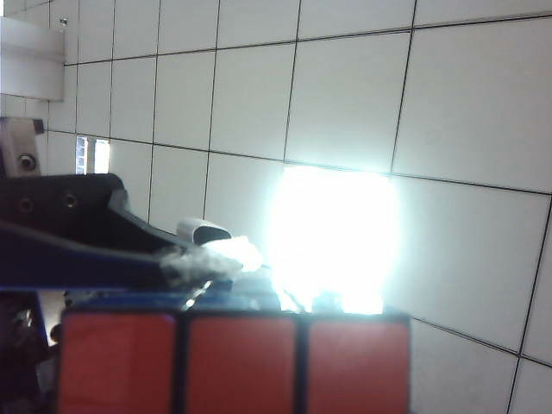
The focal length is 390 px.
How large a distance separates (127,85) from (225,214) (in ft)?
4.238

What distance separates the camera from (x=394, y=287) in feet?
5.545

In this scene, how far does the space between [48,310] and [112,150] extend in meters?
3.167

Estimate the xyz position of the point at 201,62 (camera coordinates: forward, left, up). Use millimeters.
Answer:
(2301, 481, 853)

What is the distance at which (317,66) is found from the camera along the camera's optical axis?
5.899 ft

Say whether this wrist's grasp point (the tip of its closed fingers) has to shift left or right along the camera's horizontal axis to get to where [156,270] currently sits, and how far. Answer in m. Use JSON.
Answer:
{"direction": "left", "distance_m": 0.024}

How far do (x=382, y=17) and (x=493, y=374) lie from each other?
143.7cm

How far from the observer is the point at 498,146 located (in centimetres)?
136.2

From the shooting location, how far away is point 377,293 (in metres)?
1.749

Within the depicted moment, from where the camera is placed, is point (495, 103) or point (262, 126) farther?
point (262, 126)

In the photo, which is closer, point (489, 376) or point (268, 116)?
point (489, 376)

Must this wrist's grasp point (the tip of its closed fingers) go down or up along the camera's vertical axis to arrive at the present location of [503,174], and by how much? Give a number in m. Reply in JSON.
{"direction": "up", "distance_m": 0.154}

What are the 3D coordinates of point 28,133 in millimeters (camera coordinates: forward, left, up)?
(145, 94, 28)

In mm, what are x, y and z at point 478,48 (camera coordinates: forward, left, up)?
(1366, -676, 553)

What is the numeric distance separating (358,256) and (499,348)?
640 millimetres

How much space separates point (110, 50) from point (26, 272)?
3228 mm

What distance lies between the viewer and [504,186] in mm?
1370

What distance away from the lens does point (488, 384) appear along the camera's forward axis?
148.3cm

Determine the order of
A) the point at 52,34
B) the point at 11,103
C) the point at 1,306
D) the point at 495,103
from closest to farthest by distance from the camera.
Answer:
the point at 1,306
the point at 495,103
the point at 52,34
the point at 11,103

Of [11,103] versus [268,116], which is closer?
[268,116]

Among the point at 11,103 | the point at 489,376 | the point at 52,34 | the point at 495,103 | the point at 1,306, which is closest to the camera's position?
the point at 1,306

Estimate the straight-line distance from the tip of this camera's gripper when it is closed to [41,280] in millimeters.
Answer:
60

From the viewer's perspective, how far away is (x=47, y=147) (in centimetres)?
364.2

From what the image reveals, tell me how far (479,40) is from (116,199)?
60.30 inches

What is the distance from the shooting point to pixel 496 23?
1.323 meters

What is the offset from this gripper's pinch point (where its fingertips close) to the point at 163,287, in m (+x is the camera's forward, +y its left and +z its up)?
(0.006, 0.022, 0.017)

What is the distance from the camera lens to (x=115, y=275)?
0.103 meters
